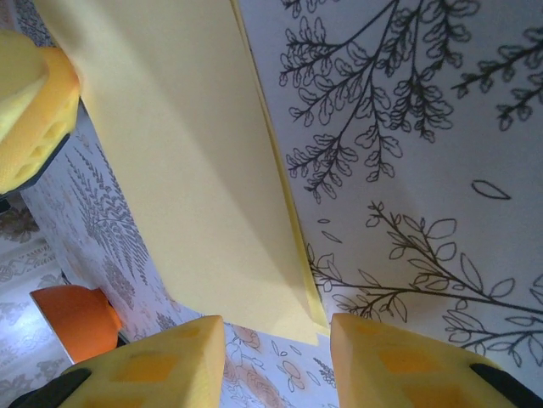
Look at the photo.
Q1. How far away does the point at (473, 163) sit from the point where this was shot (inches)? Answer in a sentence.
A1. The range from the camera to the point at (473, 163) is 2.1 in.

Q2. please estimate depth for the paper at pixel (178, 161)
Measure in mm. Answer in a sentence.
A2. The estimated depth of the paper at pixel (178, 161) from the camera is 116 mm.

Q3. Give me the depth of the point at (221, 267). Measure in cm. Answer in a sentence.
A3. Along the camera's viewing axis, the point at (221, 267) is 13.0 cm out.

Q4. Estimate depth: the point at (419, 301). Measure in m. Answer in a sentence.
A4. The distance from the camera to the point at (419, 301) is 0.073 m.

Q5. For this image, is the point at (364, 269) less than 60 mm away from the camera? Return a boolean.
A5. false

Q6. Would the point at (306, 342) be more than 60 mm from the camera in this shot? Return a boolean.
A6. true

